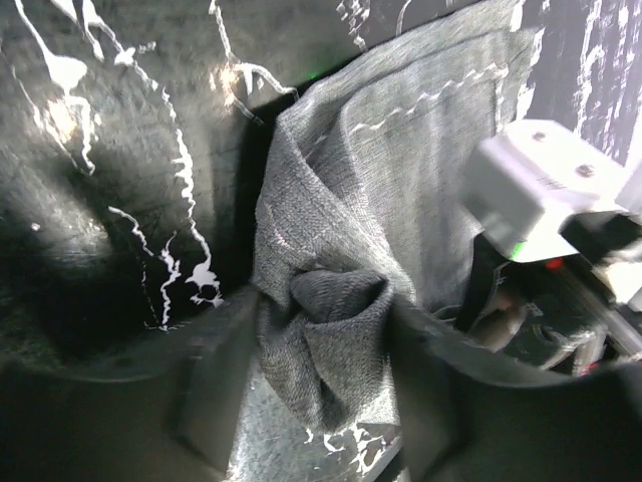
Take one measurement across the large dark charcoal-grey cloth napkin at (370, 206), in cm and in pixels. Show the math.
Actual span ~ 17.7 cm
Endpoints: (306, 425), (423, 27)
Span in pixels = sqrt((423 - 306)**2 + (425 - 27)**2) = 415 px
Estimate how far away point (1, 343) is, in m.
0.100
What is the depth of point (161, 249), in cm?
12.2
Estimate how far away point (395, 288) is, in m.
0.130
